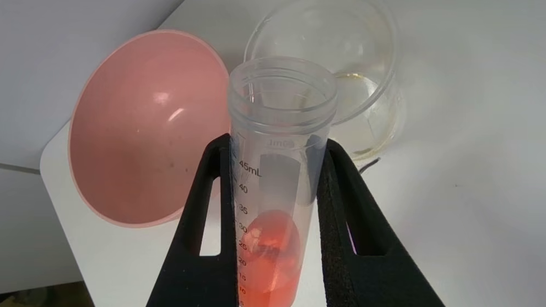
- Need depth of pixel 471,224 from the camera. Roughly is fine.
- 0.24 m
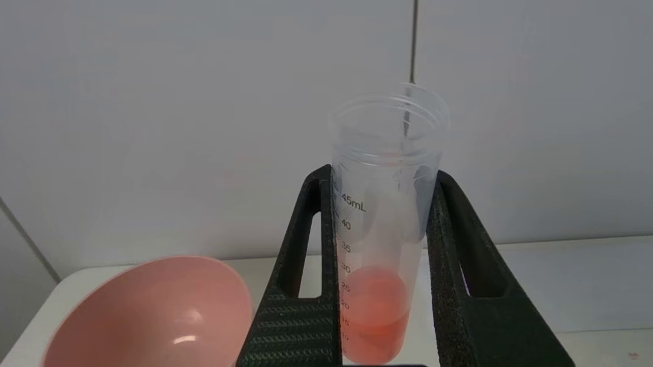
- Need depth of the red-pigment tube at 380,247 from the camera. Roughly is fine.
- 0.11 m
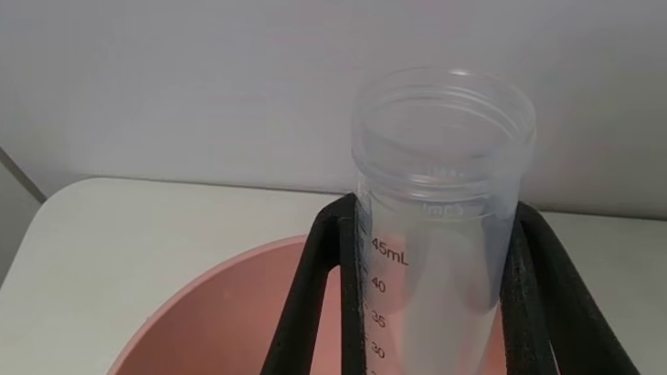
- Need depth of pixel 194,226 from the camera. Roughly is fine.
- 0.30 m
